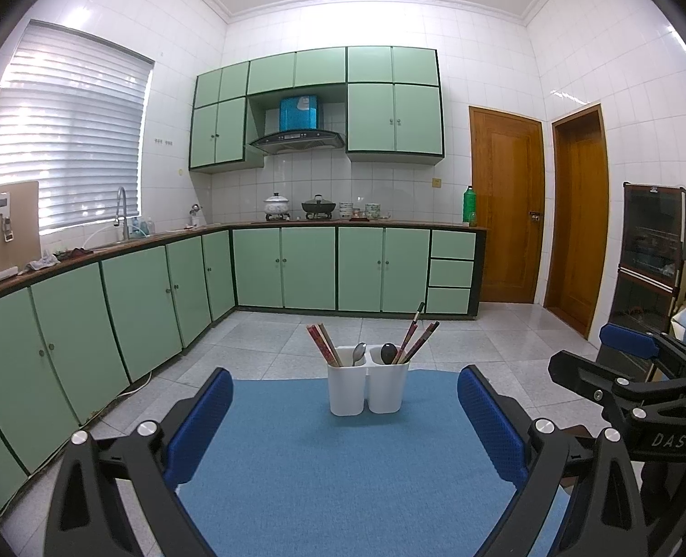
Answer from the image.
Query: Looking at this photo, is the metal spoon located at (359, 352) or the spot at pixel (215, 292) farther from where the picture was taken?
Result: the spot at pixel (215, 292)
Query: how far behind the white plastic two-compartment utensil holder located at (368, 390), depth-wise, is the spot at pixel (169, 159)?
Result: 1.45 m
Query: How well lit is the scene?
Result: The scene is brightly and fairly evenly lit.
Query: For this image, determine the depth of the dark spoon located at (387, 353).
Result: 0.52 m
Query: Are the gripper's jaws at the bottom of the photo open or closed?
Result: The jaws are open, with a wide gap between them.
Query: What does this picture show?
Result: It shows a kitchen with green cabinets and white tiled walls, seen past black gripper arms with blue pads, with a white holder of chopsticks and spoons on a blue surface in front.
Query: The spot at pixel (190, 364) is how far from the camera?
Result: 1.48 m
